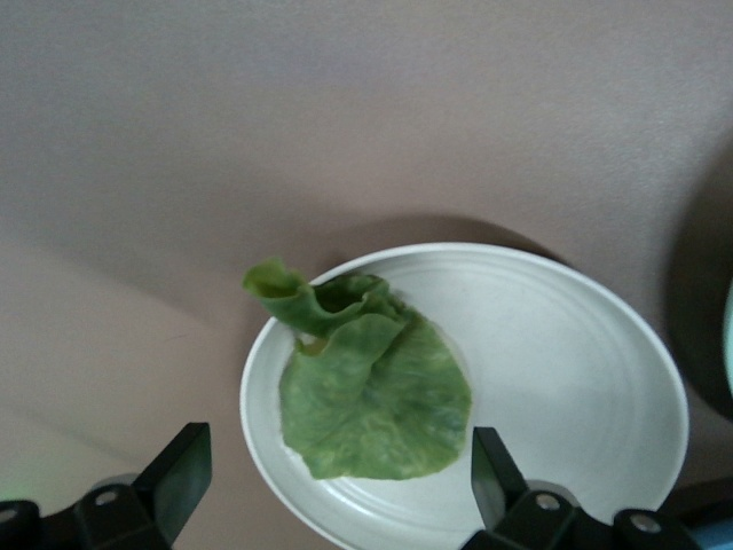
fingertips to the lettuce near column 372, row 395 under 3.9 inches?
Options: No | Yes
Yes
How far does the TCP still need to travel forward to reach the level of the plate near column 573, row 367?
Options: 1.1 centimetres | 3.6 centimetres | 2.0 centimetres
3.6 centimetres
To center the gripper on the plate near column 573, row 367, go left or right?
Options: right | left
right
